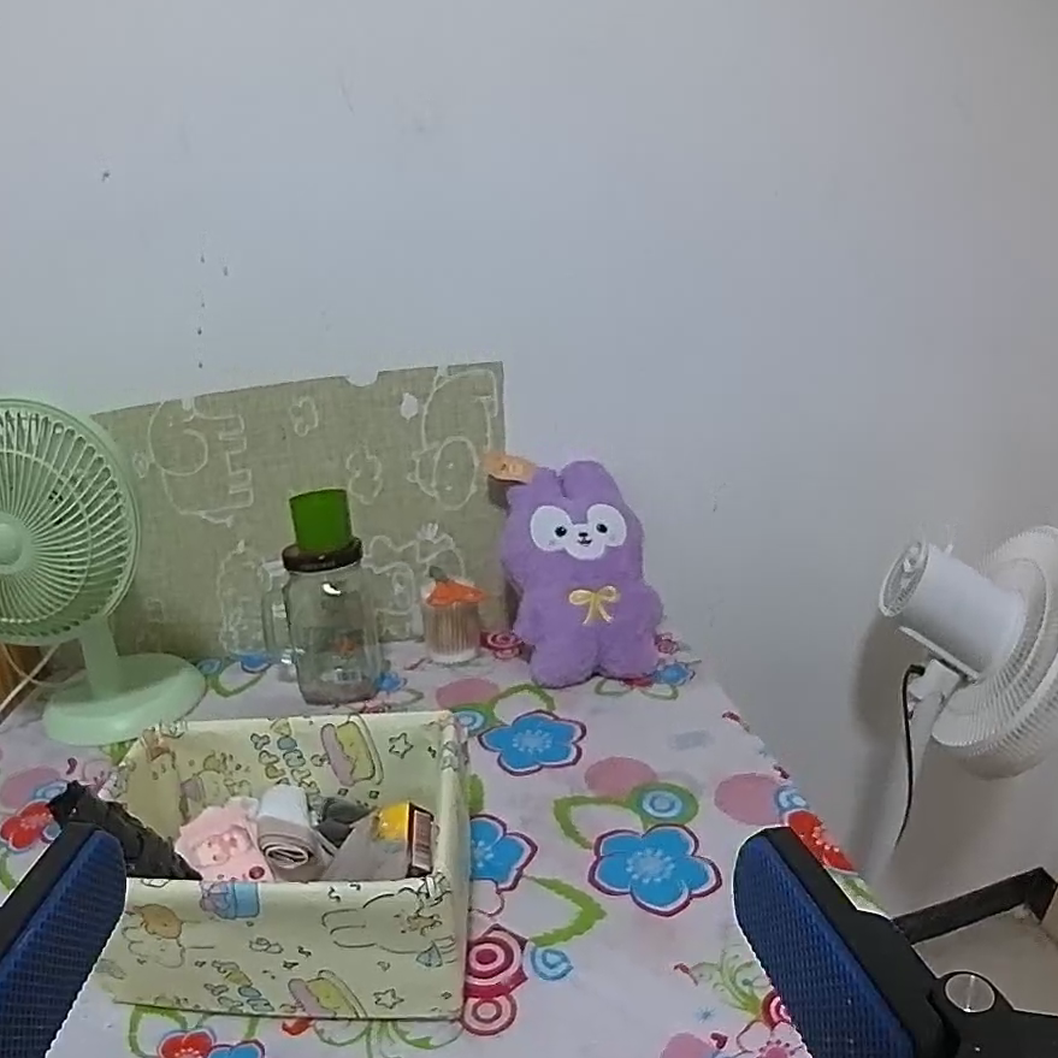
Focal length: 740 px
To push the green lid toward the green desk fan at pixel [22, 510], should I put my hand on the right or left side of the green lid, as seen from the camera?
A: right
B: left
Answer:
A
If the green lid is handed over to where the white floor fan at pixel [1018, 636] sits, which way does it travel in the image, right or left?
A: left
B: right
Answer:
B
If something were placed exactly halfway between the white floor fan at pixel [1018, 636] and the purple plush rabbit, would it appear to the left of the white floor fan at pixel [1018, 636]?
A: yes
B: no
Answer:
A
